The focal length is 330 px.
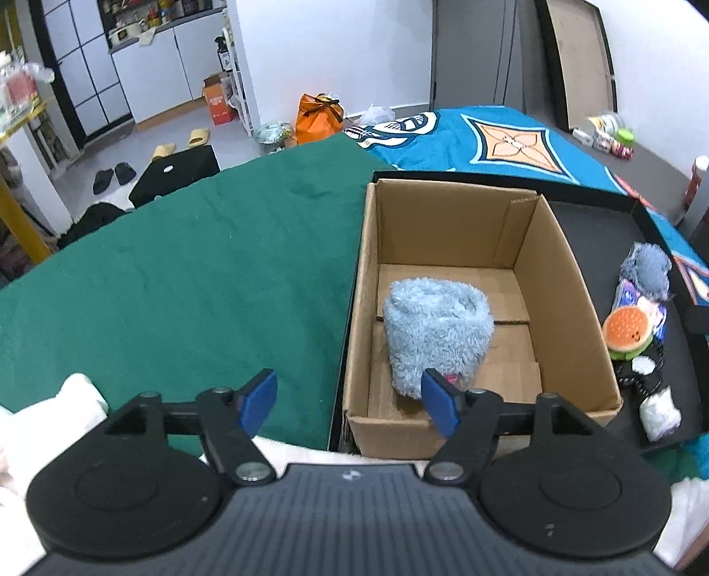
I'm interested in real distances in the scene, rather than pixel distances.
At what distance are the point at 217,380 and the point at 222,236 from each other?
198 mm

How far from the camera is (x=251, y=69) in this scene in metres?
1.07

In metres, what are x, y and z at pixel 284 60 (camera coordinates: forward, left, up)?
(1.095, 0.270, 0.977)

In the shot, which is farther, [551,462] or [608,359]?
[608,359]

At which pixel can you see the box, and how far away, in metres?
(563, 284), 0.205 metres

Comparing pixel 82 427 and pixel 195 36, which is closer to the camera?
pixel 82 427

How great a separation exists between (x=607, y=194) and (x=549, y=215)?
0.26 m

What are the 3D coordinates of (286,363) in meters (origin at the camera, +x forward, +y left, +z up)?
(0.281, 0.055, -0.059)

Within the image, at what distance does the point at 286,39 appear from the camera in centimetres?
102.4

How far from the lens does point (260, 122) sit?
1.26 meters

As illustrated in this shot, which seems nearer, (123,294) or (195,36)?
(123,294)

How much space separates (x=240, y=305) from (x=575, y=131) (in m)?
0.81

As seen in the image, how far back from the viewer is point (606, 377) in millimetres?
142

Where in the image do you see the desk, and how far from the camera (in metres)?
(177, 275), 0.361 metres

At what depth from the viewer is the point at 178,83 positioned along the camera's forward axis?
1788mm

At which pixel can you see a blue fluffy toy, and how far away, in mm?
[437, 330], 195 mm

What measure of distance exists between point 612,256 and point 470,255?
8.44 inches

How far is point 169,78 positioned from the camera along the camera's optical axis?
1728 millimetres

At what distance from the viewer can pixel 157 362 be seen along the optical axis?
28.9cm

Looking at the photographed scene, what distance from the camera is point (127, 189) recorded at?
1346 mm
